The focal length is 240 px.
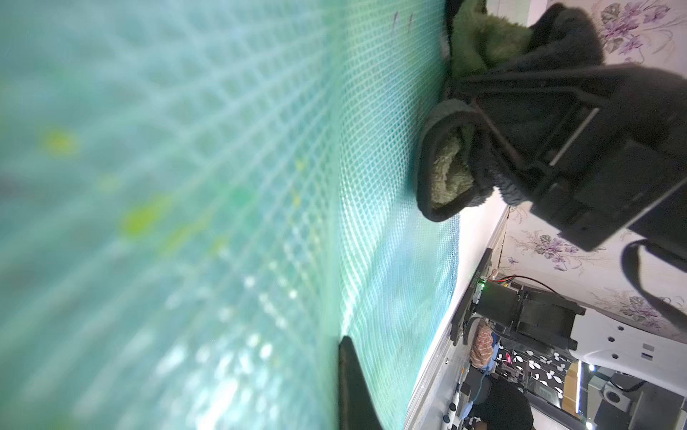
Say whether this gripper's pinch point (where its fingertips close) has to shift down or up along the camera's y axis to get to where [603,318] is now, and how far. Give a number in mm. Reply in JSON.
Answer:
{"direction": "down", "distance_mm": 98}

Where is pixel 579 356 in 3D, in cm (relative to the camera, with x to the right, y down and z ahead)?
(35.1, 19.9, 35.1)

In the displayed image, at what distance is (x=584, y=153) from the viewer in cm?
12.0

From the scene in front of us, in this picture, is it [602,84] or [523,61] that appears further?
[523,61]

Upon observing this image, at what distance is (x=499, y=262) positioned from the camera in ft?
2.362

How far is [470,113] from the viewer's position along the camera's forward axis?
5.31 inches

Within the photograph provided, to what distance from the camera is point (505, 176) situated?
15.3 cm

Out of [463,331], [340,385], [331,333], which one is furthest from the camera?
[463,331]

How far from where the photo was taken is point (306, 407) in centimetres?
8.2

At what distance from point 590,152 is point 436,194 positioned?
0.074 meters

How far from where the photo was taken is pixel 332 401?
2.54 inches

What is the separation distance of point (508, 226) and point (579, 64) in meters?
0.674

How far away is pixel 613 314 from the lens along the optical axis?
0.628 meters

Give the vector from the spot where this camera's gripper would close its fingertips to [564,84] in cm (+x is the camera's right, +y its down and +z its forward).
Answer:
(11.8, -11.4, 3.1)

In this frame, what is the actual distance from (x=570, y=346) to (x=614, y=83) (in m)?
0.412

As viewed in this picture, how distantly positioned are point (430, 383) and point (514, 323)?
0.591ft

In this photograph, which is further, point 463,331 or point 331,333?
point 463,331

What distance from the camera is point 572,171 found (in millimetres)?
126

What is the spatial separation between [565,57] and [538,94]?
2.2 centimetres

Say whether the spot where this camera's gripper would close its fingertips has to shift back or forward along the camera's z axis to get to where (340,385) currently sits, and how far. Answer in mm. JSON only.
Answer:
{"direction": "back", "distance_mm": 24}

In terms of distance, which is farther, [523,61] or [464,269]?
[464,269]

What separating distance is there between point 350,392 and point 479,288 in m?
0.458

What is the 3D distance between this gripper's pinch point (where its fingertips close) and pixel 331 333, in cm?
0.6

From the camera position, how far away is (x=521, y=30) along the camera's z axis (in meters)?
0.144

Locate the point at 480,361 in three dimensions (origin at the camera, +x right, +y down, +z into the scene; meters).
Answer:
(0.416, 0.416, 0.711)

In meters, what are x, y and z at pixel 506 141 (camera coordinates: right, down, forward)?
(0.101, -0.040, 0.145)

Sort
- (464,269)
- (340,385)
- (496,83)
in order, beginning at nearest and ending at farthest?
(340,385) → (496,83) → (464,269)
